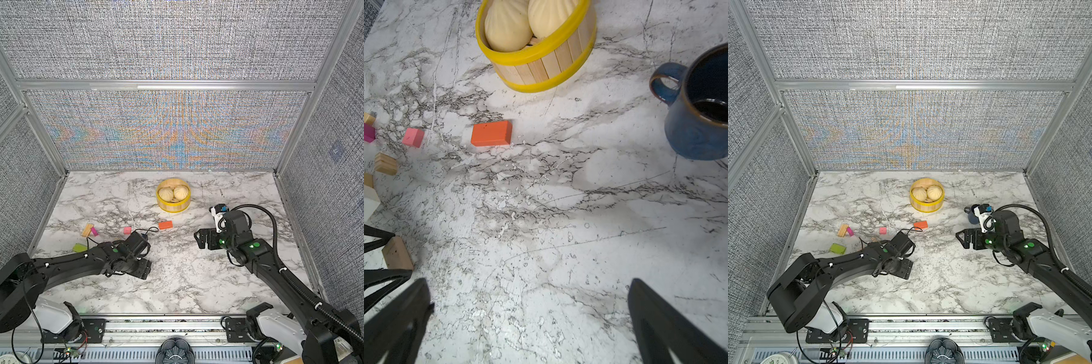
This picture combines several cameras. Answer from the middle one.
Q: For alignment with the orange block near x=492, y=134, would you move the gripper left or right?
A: Hmm, left.
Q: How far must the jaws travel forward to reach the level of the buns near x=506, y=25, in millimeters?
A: Around 266 millimeters to go.
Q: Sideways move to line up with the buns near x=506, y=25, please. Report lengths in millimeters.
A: Approximately 26 millimeters to the left.
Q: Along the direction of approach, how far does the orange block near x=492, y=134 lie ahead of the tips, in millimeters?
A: The orange block near x=492, y=134 is 226 millimeters ahead.
